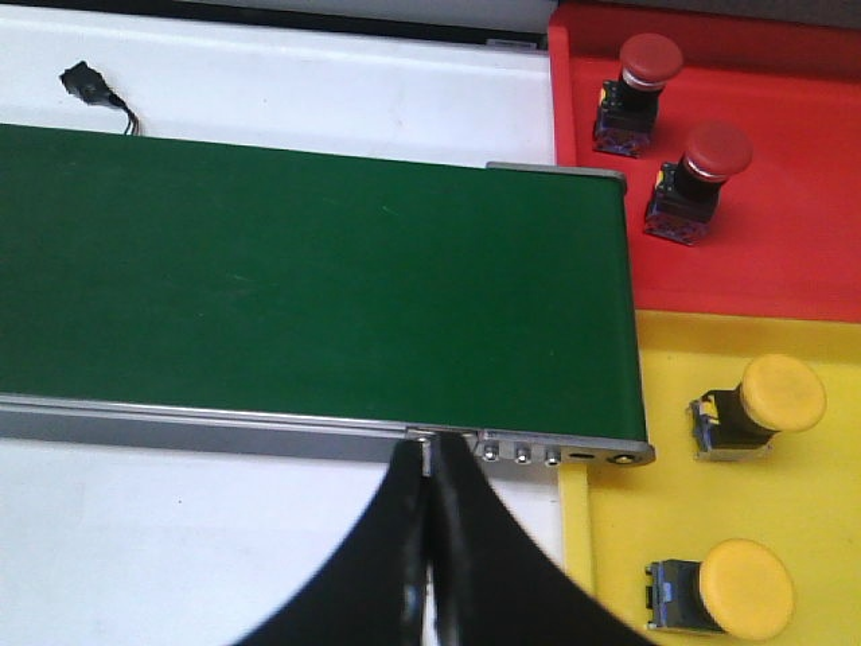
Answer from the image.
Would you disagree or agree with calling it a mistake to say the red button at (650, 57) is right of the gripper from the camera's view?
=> Disagree
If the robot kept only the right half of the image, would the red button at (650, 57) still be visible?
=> Yes
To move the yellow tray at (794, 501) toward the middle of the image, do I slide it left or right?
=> Left
